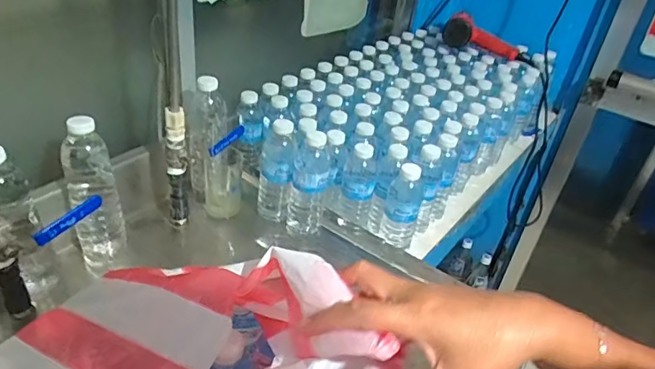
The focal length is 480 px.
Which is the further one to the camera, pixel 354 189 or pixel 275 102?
pixel 275 102

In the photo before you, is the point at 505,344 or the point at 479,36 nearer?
the point at 505,344

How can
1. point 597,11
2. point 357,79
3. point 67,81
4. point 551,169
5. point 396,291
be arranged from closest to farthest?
point 396,291 < point 67,81 < point 357,79 < point 597,11 < point 551,169

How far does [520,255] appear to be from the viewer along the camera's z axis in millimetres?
1648

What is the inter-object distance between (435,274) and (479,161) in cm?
37.5

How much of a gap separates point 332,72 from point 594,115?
0.775 meters

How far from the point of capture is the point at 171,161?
2.316 feet

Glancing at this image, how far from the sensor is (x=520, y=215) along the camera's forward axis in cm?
154.5

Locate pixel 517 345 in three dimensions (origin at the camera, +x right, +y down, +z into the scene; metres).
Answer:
(0.123, 0.104, 0.313)

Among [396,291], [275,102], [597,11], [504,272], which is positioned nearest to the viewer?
[396,291]

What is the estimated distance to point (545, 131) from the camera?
4.269ft

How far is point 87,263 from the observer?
2.299 feet

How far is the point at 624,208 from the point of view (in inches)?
86.64

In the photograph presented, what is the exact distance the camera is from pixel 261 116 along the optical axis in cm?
94.8

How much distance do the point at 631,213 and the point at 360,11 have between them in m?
1.783

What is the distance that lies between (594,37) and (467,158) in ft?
1.984

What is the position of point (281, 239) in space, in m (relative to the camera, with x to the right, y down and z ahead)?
(-0.075, 0.089, 0.782)

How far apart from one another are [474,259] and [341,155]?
3.358 ft

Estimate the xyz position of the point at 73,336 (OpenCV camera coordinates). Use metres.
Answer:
(-0.199, 0.120, 0.380)

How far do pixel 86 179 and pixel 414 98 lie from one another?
2.018ft

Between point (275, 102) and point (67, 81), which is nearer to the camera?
point (67, 81)

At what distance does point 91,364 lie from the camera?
0.356 metres

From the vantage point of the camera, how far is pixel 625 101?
120.6cm
